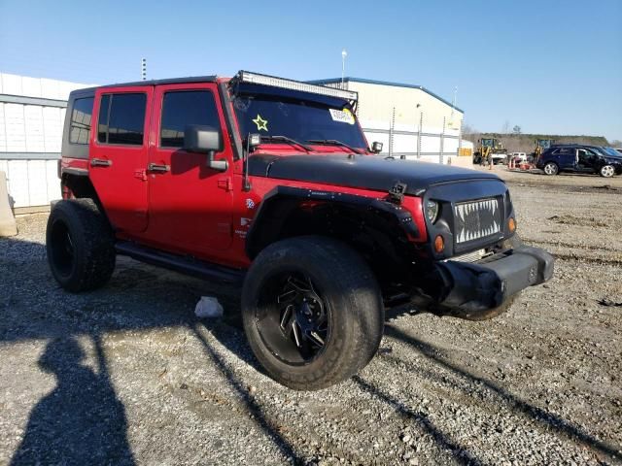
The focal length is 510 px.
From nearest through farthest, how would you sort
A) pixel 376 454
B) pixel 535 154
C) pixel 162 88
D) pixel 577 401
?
pixel 376 454 → pixel 577 401 → pixel 162 88 → pixel 535 154

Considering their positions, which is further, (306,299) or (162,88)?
(162,88)

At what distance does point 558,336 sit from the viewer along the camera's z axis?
4254 millimetres

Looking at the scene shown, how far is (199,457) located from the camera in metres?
2.59

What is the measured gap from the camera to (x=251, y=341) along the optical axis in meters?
3.48

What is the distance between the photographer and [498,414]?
304 centimetres

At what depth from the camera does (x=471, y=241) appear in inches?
132

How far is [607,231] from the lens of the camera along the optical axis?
954 cm

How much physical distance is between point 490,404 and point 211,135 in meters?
2.55

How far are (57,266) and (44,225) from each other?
4463 millimetres

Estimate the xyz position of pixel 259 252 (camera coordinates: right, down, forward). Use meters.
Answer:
(-0.35, 0.14, 3.54)

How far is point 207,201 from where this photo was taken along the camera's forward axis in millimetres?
4043

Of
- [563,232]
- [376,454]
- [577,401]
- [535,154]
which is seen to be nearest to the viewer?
[376,454]

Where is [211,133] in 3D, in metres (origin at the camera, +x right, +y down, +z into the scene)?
(-0.70, -0.70, 3.63)

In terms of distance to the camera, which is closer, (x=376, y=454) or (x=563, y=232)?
(x=376, y=454)

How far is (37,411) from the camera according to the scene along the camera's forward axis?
9.83ft

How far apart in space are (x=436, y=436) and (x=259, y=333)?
1.31 meters

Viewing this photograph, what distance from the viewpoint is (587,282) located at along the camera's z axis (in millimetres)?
5926

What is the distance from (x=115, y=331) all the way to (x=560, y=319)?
3892mm

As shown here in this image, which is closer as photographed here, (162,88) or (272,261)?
(272,261)

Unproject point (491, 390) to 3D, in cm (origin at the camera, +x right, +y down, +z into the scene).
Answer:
(117, 102, 332)

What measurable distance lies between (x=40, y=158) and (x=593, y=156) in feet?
82.9

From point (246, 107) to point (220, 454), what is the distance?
2551mm
